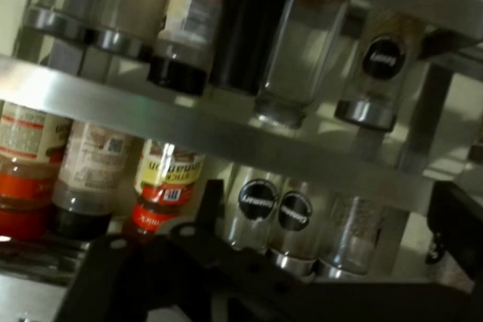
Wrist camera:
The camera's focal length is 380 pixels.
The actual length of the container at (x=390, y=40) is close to 3.2 inches.
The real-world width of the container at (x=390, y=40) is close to 1.5 inches.
